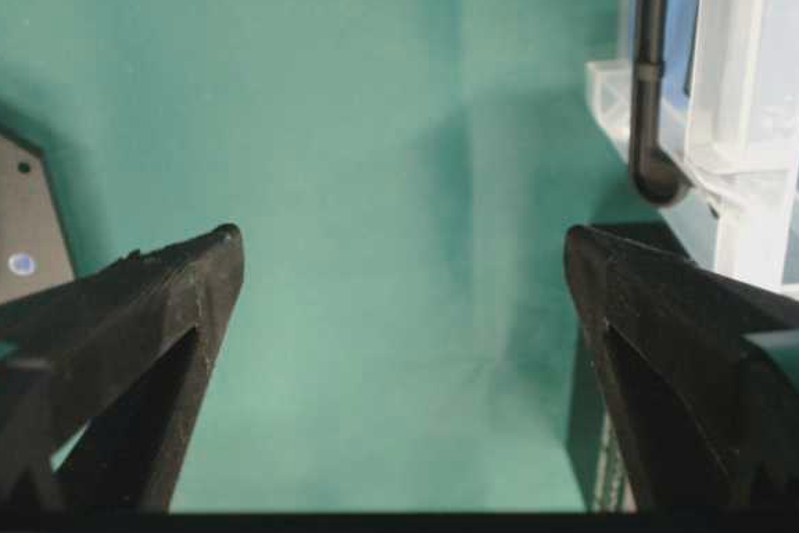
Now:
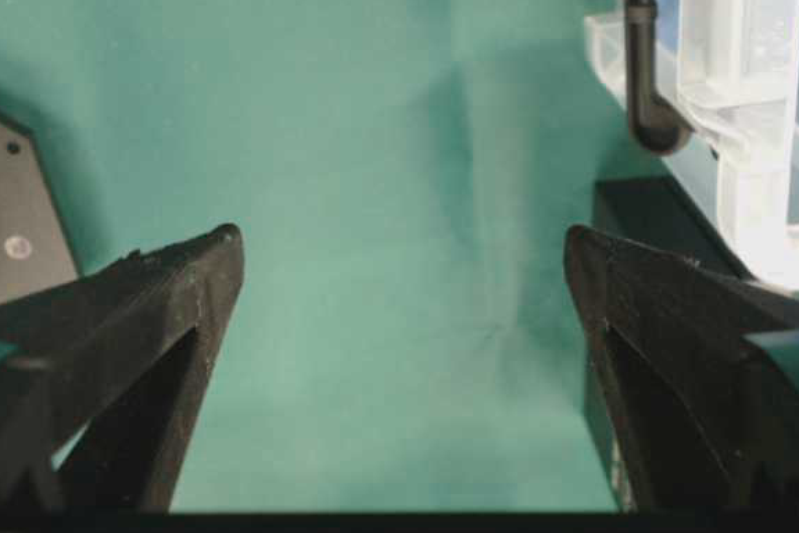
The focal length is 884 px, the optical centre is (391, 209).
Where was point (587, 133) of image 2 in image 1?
[584, 177]
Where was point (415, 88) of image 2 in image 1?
[420, 125]
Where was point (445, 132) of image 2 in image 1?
[447, 169]
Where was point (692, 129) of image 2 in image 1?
[692, 185]
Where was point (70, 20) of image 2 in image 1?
[86, 44]
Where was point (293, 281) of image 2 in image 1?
[289, 307]
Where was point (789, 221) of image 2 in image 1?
[784, 281]
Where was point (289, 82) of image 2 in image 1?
[297, 114]
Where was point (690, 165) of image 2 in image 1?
[688, 220]
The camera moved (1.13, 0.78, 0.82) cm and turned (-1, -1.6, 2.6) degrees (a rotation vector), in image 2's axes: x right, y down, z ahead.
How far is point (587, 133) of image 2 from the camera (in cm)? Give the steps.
Same point in image 1: (584, 177)
Lens distortion: small
Without the rotation = (584, 177) rotated by (1, 1.6, -2.6) degrees = (608, 152)
Disparity in x = 608 - 587 = 21 px
Pixels from centre = 608 - 391 = 217 px
Depth = (focal length * move right - pixels from centre * move ahead) / disparity = (884 * 1.13 - 217 * 0.82) / 21 = (998.92 - 177.94) / 21 = 820.98 / 21 = 39.1 cm
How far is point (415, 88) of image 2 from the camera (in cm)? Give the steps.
Same point in image 1: (420, 125)
Lens distortion: small
Without the rotation = (420, 125) rotated by (1, 1.6, -2.6) degrees = (441, 107)
Disparity in x = 441 - 415 = 26 px
Pixels from centre = 441 - 391 = 50 px
Depth = (focal length * move right - pixels from centre * move ahead) / disparity = (884 * 1.13 - 50 * 0.82) / 26 = (998.92 - 41) / 26 = 957.92 / 26 = 36.8 cm
